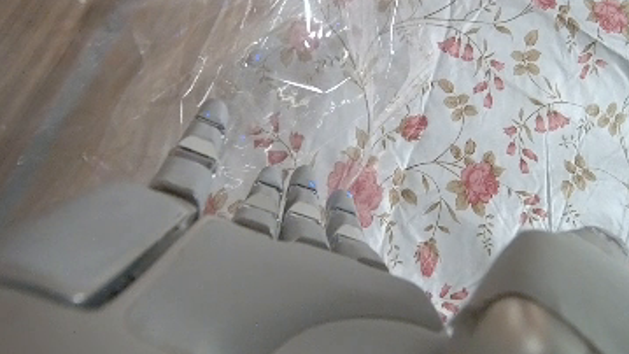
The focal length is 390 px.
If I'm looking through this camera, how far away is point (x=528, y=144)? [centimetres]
The distance between the lens and point (x=528, y=144) is 54.3 cm.
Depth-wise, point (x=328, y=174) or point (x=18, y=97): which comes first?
From the camera's viewpoint, the closer of point (x=328, y=174) and point (x=18, y=97) is point (x=18, y=97).
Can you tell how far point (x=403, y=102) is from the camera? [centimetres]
The camera is separated from point (x=403, y=102) by 54.2 cm.
